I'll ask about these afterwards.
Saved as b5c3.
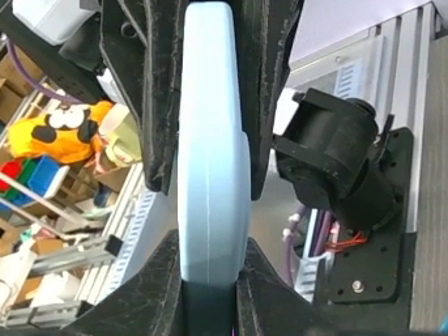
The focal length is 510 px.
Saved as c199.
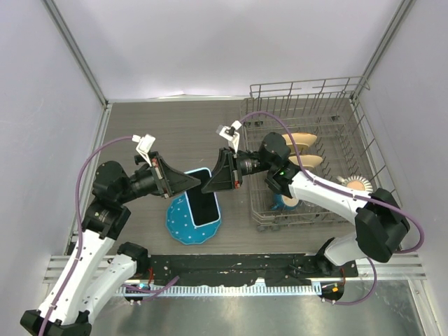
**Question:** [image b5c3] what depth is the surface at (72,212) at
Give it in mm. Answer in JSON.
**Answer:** {"value_mm": 3041}

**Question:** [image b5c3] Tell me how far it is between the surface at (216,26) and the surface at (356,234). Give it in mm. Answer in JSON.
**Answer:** {"value_mm": 416}

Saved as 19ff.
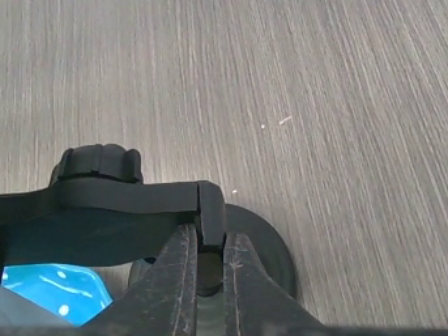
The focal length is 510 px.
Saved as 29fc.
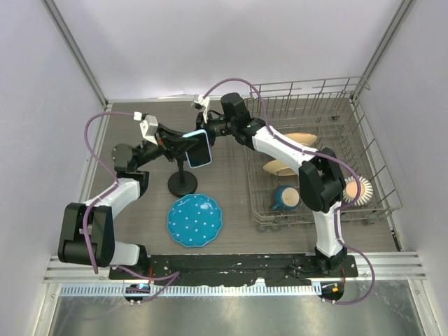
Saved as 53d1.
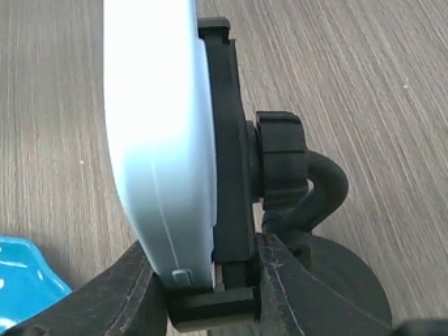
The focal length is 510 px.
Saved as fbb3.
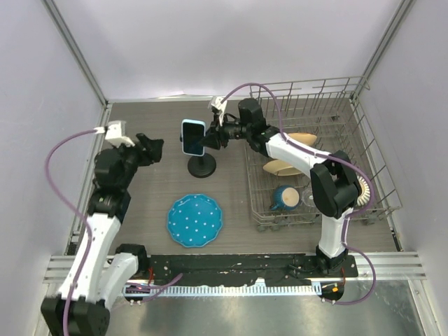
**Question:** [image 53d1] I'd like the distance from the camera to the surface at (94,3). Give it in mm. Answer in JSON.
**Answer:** {"value_mm": 486}

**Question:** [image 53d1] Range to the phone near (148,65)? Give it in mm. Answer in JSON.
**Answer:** {"value_mm": 66}

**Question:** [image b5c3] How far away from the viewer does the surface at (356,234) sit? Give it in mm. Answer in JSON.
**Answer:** {"value_mm": 498}

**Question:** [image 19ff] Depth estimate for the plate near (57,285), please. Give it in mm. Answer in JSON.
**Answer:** {"value_mm": 368}

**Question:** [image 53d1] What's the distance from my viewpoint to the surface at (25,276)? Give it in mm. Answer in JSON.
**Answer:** {"value_mm": 354}

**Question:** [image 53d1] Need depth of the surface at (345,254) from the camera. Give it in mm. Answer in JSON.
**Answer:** {"value_mm": 321}

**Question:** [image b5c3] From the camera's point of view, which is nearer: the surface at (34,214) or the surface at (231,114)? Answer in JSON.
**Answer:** {"value": "surface at (231,114)"}

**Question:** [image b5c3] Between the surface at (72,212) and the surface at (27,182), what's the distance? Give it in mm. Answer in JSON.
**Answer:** {"value_mm": 354}

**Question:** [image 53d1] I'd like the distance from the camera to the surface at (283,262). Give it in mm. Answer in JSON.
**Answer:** {"value_mm": 113}

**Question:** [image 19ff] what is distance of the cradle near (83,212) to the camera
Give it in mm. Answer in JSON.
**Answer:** {"value_mm": 140}

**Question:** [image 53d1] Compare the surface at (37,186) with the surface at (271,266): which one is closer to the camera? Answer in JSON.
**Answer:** {"value": "surface at (271,266)"}

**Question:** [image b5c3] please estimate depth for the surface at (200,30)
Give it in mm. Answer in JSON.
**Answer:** {"value_mm": 115}

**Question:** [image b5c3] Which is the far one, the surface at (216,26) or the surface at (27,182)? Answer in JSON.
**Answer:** {"value": "surface at (27,182)"}

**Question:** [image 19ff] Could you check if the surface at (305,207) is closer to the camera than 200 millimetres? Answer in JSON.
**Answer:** {"value": false}

